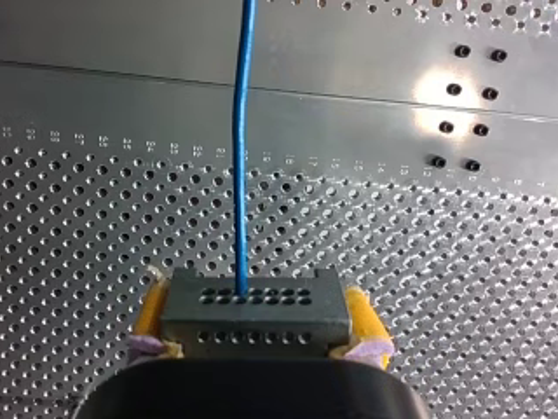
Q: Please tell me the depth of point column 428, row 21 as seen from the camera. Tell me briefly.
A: Somewhere near 42.8 cm.
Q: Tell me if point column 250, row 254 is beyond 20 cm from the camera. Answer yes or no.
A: Yes
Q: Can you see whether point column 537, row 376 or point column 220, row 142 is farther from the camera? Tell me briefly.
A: point column 537, row 376
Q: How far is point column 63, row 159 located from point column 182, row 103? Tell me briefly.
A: It comes to 11.3 cm.
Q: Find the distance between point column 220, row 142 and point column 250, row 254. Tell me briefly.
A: Straight line: 10.5 cm.
